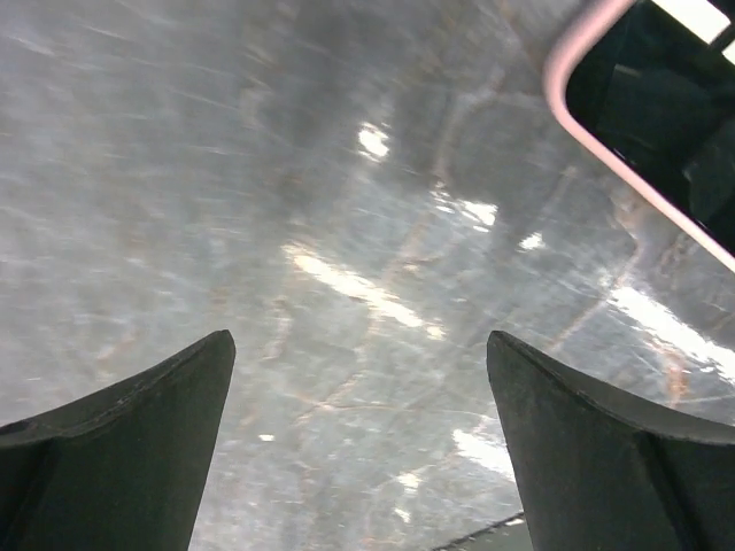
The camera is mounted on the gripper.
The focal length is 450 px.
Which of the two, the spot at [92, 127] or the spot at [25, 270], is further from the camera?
spot at [25, 270]
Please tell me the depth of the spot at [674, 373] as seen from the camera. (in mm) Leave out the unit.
175
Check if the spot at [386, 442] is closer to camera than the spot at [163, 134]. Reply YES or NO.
NO.
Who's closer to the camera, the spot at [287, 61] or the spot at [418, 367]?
spot at [287, 61]
